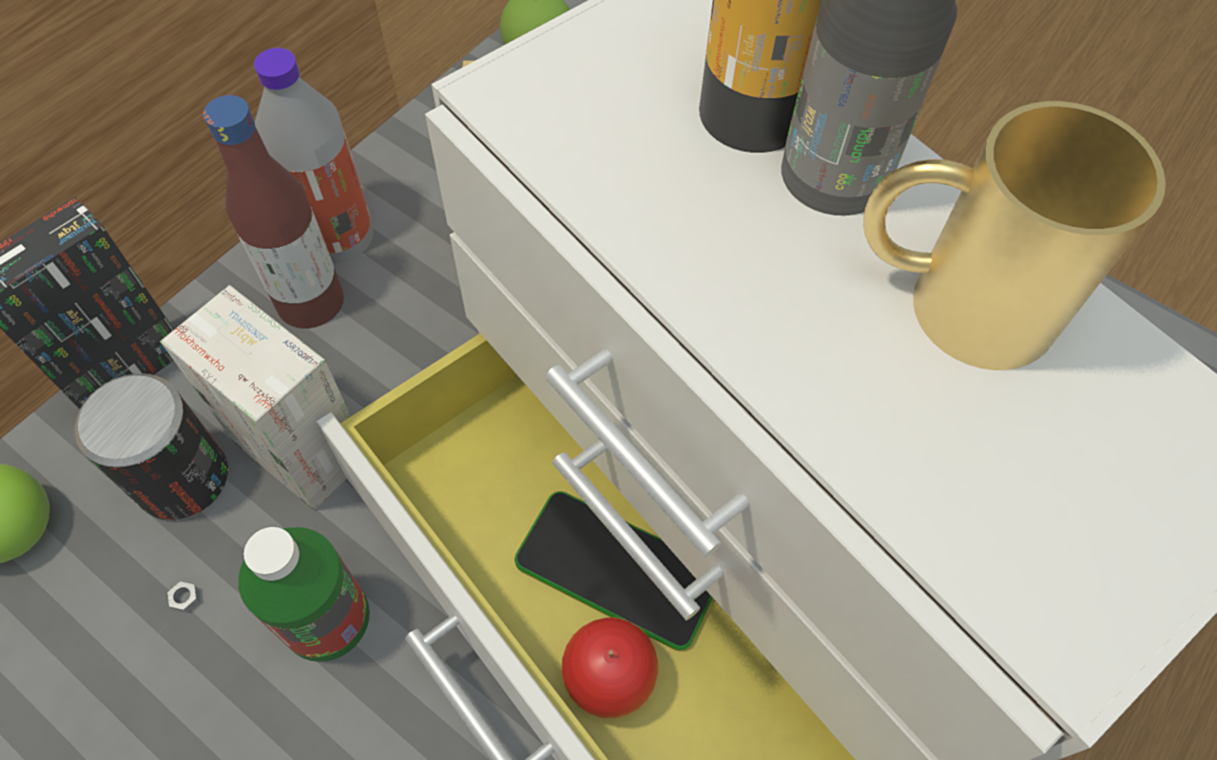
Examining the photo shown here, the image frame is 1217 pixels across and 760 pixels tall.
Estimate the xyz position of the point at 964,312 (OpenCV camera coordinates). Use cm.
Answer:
(15.9, -3.0, 43.9)

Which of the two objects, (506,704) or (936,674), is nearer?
(936,674)

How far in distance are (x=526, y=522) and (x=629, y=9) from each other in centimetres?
38.7

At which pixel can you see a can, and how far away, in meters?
(152,446), 0.682 meters

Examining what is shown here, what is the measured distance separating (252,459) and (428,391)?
0.551ft

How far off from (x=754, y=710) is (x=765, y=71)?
445mm

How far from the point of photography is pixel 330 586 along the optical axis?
2.094 ft

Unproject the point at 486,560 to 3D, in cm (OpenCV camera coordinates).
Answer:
(-9.3, 13.8, 75.0)

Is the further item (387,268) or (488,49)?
(488,49)

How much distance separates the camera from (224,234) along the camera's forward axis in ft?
4.608

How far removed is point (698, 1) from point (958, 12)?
5.538 feet

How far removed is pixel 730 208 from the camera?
1.669 ft

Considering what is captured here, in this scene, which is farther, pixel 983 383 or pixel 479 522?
pixel 479 522

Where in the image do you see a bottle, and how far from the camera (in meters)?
(313, 153), 0.776 meters

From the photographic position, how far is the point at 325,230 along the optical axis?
2.803 ft

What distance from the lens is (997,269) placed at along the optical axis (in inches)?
16.06

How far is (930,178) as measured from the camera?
16.13 inches

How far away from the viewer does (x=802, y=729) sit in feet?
2.272

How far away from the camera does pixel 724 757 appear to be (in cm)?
68.2
